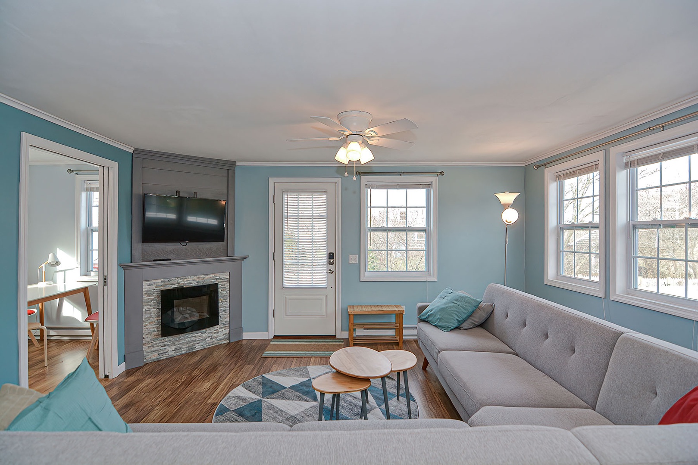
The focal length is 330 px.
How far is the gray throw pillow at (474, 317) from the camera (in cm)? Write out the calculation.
Opposite edges: (490, 303), (465, 329)
True size: about 34.5 cm
Size in the image = sqrt((490 - 465)^2 + (329 - 303)^2) = 36 px
Depth = focal length * true size / size in the image = 330 * 34.5 / 36 = 316.2 cm
